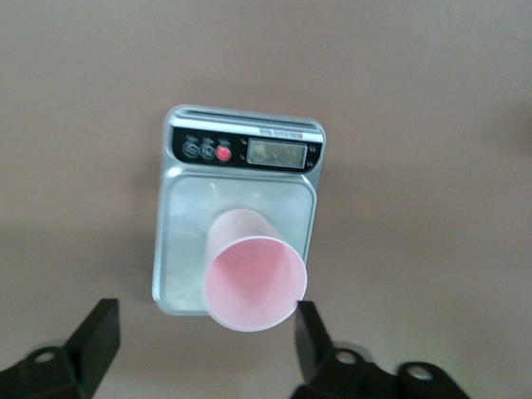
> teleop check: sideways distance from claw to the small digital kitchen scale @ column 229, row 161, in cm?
0.9 cm right
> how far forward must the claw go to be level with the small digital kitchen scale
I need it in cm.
~18.1 cm
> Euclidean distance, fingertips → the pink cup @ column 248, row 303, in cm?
~16.2 cm
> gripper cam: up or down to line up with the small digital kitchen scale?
up
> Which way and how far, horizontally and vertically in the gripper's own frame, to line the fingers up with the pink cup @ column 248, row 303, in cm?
2.5 cm right, then 6.2 cm down
